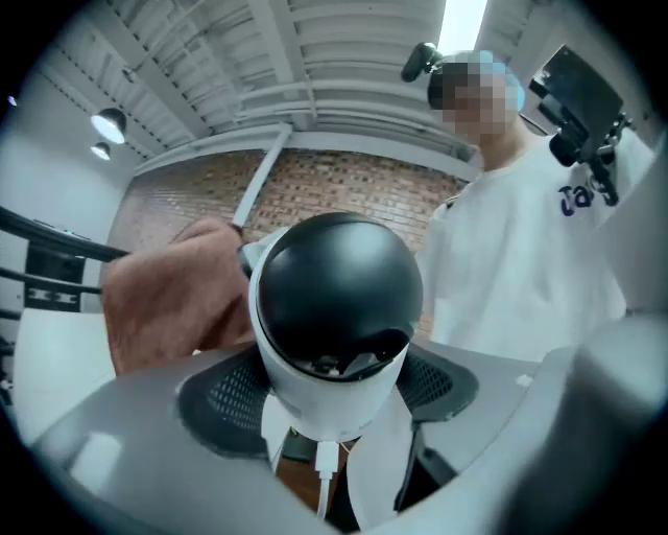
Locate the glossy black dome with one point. column 336, row 294
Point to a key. I don't see a key.
